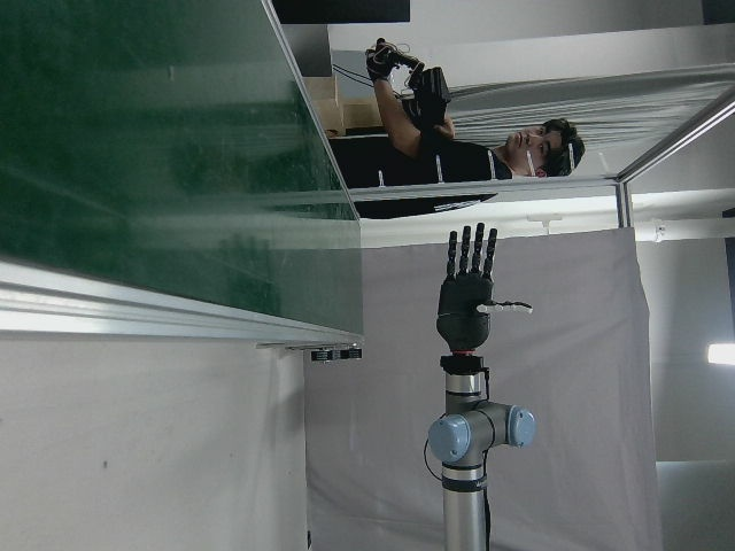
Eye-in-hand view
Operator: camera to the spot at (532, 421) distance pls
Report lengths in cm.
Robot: The depth is 103.7 cm.
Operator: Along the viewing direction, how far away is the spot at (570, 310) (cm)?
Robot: Approximately 145.3 cm.
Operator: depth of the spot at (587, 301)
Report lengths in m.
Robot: Depth: 1.451 m.
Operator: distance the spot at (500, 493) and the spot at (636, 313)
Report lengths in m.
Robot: Around 0.607 m.
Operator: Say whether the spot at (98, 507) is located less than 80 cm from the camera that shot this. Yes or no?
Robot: Yes.
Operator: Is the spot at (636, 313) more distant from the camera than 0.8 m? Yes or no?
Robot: Yes.
